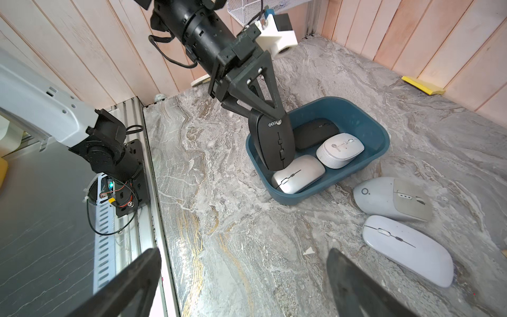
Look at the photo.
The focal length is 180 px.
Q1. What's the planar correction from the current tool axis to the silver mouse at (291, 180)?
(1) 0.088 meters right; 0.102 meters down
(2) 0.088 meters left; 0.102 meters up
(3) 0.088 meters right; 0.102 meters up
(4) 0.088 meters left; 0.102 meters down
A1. 1

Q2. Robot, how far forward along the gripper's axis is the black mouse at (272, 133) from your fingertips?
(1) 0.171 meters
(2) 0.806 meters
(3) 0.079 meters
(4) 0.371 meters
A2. 1

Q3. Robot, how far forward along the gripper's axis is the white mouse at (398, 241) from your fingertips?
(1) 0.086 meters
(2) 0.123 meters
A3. 2

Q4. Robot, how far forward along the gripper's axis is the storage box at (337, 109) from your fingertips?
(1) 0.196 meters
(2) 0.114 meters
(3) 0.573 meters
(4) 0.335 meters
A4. 4

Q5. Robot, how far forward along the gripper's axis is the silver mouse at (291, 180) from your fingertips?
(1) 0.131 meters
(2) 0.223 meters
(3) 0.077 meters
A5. 2

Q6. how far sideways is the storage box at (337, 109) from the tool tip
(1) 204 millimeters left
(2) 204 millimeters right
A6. 2

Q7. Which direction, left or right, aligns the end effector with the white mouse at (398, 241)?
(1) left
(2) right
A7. 2

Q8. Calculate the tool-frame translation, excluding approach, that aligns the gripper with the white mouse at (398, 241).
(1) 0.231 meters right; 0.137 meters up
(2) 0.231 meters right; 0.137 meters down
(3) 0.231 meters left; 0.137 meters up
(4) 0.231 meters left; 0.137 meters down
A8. 2

